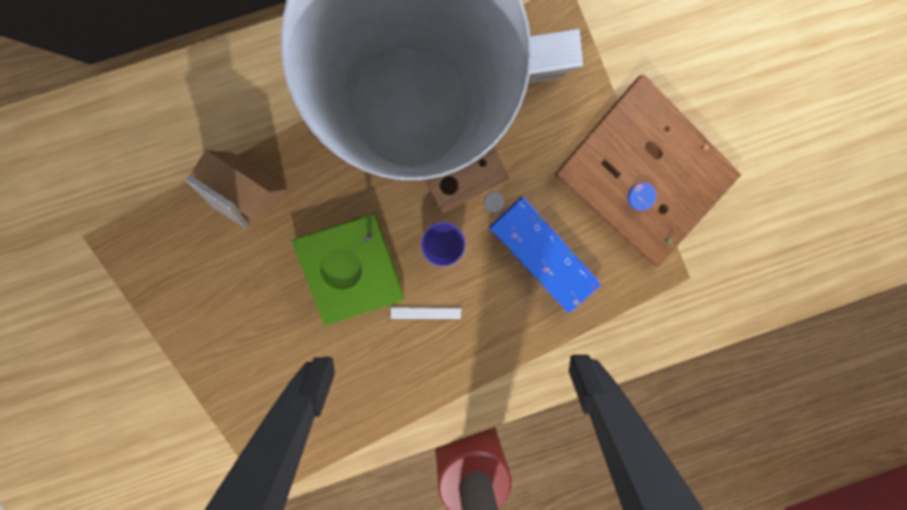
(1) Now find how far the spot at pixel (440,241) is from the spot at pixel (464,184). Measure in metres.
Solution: About 0.096 m.
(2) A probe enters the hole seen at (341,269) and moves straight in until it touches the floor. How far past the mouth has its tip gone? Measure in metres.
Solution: About 0.008 m.
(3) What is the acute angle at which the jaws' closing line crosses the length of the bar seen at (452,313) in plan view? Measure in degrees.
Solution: About 2°.
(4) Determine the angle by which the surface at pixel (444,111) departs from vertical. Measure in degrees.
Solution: About 90°.
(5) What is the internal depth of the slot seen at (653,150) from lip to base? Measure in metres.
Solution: About 0.008 m.
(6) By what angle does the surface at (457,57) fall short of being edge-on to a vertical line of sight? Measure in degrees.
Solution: About 3°.
